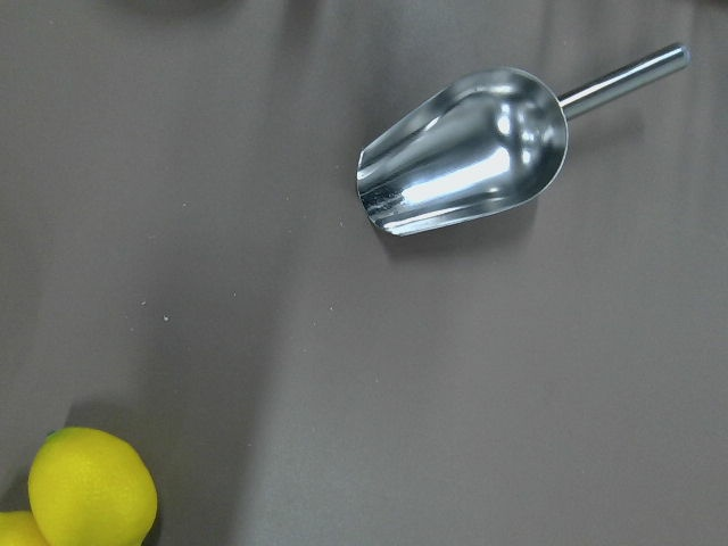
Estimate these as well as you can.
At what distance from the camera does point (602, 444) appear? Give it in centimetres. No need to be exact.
Around 38 centimetres.
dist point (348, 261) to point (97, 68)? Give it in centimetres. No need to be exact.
Around 23 centimetres.
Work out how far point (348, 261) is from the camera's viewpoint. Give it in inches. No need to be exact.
Around 15 inches.
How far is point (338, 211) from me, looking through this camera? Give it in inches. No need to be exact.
Around 15 inches.
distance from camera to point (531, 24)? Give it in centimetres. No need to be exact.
Around 41 centimetres.
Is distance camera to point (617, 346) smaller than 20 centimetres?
Nope.
